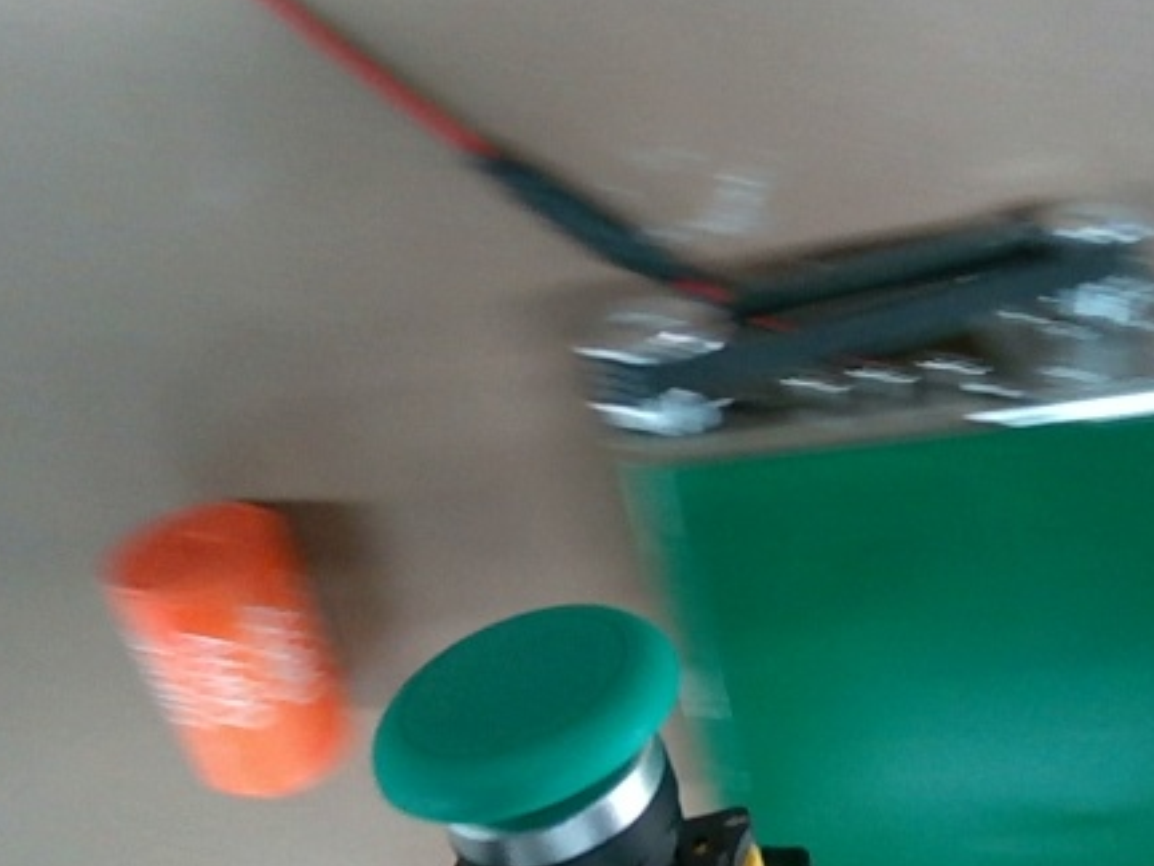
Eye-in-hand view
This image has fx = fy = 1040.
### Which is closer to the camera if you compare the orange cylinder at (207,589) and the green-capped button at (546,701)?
The green-capped button, by the look of it.

